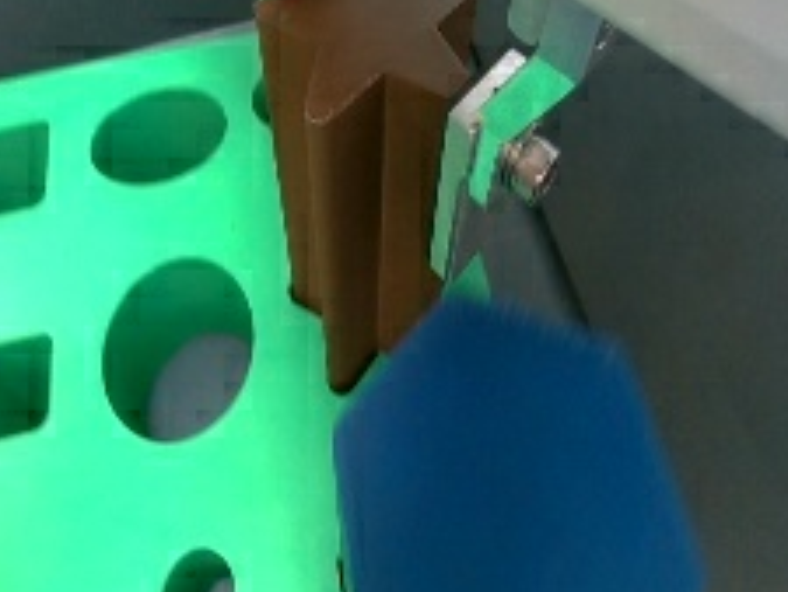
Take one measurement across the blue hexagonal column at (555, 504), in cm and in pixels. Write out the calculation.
Real size: about 4.6 cm
Opposite edges: (341, 504), (681, 504)
Apparent size = 681 - 341 = 340 px
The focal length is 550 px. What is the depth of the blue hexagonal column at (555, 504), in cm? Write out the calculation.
Distance from the camera = focal length * real size / apparent size = 550 * 4.6 / 340 = 7.4 cm
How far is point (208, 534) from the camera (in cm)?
16.9
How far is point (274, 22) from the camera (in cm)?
12.1
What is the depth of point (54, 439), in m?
0.179
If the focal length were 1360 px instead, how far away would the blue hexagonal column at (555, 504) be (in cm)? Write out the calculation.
Distance from the camera = focal length * real size / apparent size = 1360 * 4.6 / 340 = 18.4 cm
